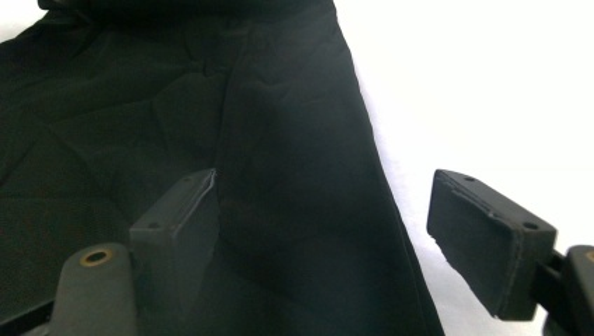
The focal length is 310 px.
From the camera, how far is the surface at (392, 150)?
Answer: about 0.166 m
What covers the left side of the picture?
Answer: A dark cloth
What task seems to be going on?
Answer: The open gripper seems to be handling a piece of fabric, perhaps to grasp or fold it.
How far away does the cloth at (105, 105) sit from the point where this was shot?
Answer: about 0.191 m
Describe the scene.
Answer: A dark, lightly wrinkled cloth lies across the left and middle of a plain white surface. Two black gripper fingers reach in from the lower left and lower right, held open with the cloth's right edge between them.
